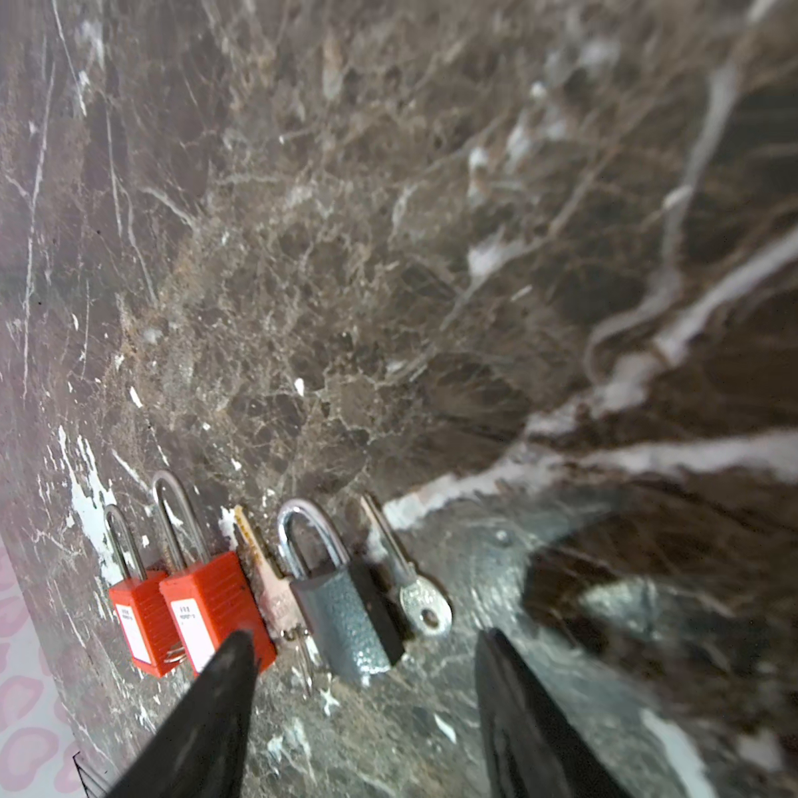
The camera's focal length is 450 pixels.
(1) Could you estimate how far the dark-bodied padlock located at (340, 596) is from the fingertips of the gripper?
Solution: 33 mm
